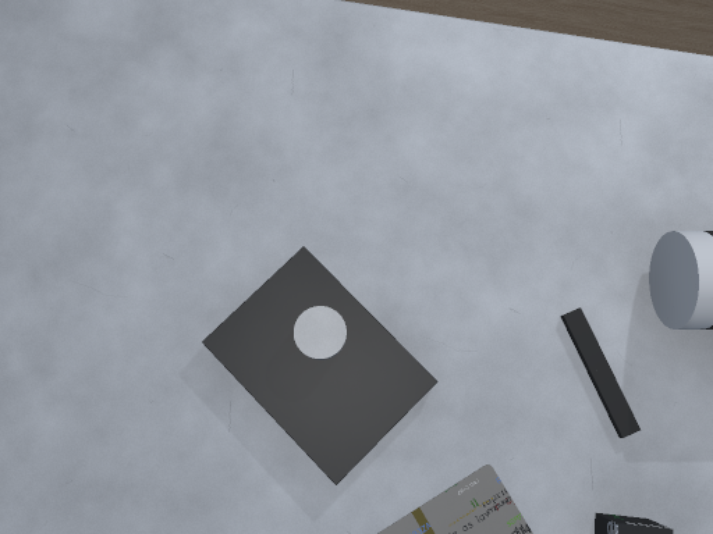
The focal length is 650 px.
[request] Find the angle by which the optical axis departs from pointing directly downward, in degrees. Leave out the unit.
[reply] 11
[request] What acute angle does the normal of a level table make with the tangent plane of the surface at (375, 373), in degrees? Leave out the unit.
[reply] 90
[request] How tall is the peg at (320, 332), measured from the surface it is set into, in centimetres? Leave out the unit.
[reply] 1.4
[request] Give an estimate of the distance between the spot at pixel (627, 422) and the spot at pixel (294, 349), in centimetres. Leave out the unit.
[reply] 19.2
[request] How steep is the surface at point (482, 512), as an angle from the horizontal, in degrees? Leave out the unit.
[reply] 0
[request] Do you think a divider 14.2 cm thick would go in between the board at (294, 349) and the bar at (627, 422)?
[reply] Nope.
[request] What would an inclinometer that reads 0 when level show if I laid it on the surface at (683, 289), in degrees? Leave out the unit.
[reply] 90
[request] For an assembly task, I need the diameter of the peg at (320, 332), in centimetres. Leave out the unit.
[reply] 2.9
